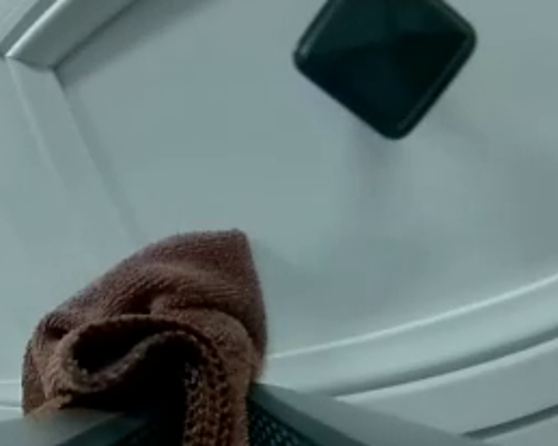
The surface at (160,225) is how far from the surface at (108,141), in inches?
They're about 1.3 inches apart.
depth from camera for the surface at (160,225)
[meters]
Depth: 0.102 meters.
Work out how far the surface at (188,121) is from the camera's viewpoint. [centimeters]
Roughly 9.1 centimeters.
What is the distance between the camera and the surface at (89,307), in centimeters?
I'd say 9.7 centimeters.
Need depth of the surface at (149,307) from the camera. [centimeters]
9.8 centimeters.
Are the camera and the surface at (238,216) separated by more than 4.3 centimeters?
yes
